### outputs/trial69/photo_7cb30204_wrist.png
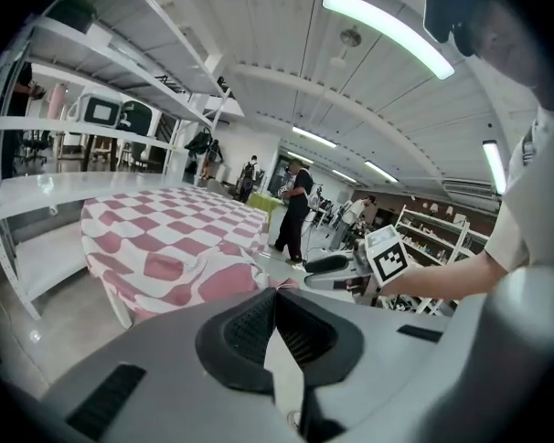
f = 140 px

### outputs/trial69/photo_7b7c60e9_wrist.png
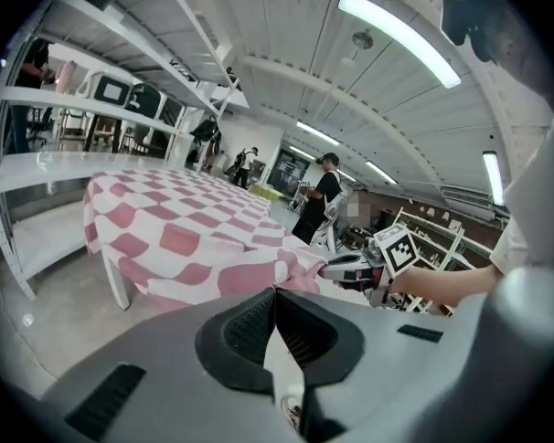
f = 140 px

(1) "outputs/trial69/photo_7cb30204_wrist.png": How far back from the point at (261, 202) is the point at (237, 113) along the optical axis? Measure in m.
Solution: 1.3
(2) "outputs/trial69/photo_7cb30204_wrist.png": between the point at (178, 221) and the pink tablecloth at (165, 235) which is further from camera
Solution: point at (178, 221)
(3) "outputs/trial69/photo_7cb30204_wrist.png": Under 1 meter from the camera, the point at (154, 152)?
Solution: no
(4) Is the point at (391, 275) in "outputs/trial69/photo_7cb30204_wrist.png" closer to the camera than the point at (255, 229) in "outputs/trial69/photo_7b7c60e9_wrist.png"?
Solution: yes
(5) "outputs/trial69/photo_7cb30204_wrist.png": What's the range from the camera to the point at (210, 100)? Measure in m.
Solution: 3.3
